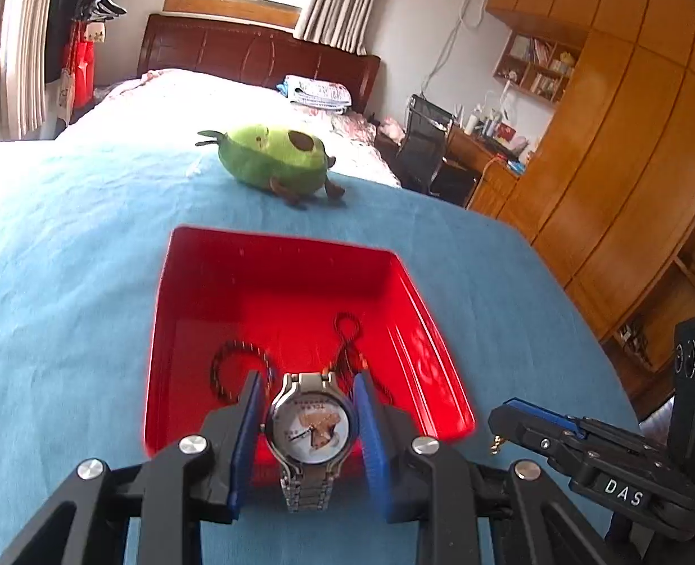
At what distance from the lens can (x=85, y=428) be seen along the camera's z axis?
192 mm

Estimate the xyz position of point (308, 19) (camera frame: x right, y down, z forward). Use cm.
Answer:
(-21.5, -191.3, 197.3)

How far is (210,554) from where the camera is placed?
0.556 ft

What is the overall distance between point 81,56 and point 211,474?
2360mm

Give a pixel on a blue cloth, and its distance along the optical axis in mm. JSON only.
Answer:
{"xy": [26, 322], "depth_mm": 222}

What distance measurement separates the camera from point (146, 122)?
135.2 centimetres

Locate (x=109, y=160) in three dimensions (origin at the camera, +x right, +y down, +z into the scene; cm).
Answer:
(-40.6, -22.1, 47.1)

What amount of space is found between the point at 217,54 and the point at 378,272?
248.8 centimetres

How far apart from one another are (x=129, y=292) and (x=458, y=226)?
2.098ft

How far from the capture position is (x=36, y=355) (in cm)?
20.8

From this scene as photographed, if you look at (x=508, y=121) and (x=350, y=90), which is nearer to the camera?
(x=350, y=90)

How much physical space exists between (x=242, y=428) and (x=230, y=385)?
0.212 metres

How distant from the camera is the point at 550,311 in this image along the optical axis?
0.613 m

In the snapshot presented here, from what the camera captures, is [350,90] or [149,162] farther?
[350,90]

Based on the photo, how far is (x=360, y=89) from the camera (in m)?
2.442

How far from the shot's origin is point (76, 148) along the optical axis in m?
0.472

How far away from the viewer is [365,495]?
0.812 ft
